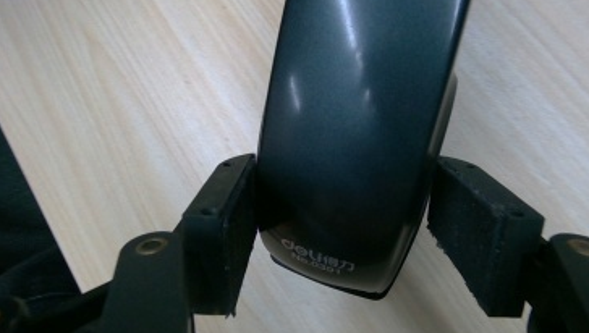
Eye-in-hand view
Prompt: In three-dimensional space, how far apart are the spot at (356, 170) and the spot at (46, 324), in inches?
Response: 2.5 in

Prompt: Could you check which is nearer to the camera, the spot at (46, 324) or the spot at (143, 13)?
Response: The spot at (46, 324)

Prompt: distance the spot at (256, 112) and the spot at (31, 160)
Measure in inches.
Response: 4.8 in

